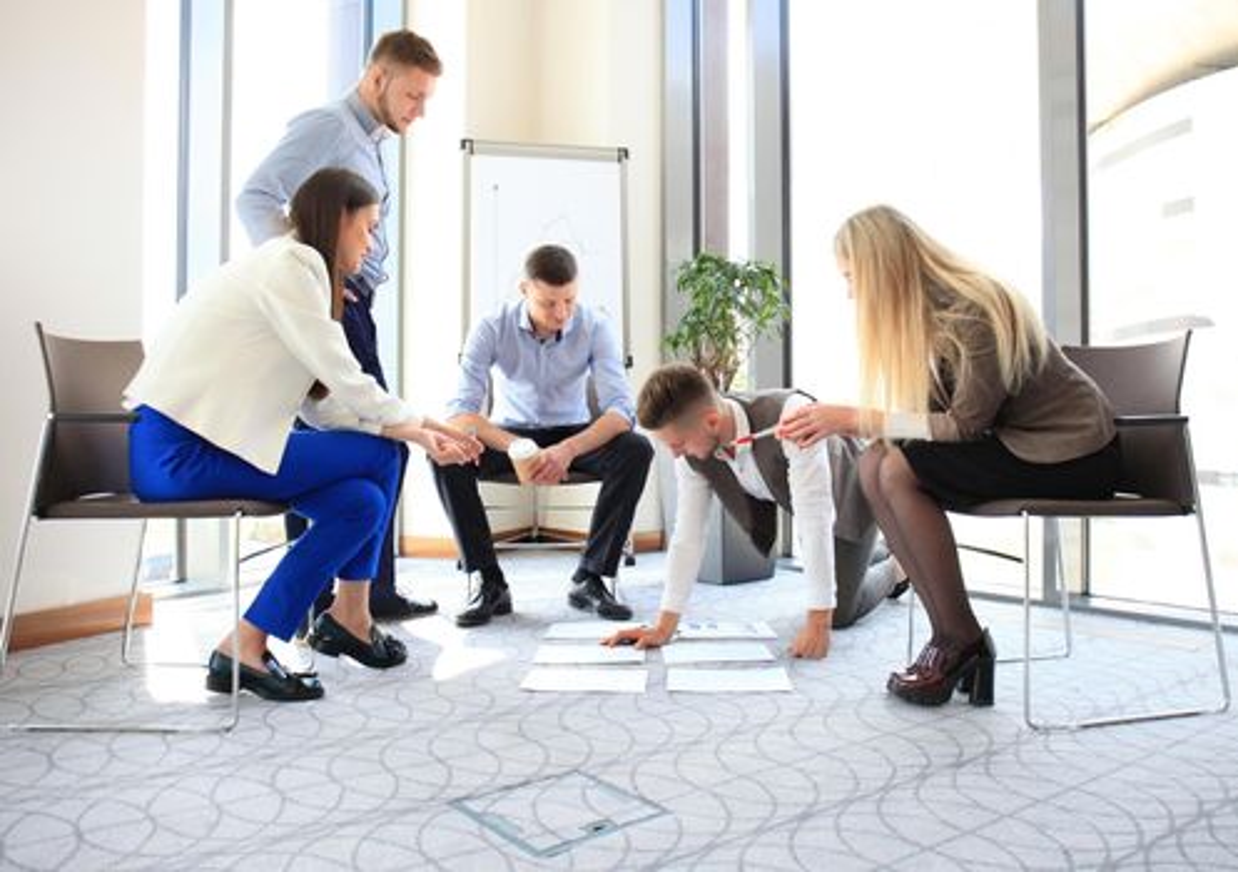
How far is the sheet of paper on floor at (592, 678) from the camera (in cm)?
206.6
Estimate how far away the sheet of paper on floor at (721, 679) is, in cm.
205.7
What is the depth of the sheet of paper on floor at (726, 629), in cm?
251.0
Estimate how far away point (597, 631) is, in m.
2.560
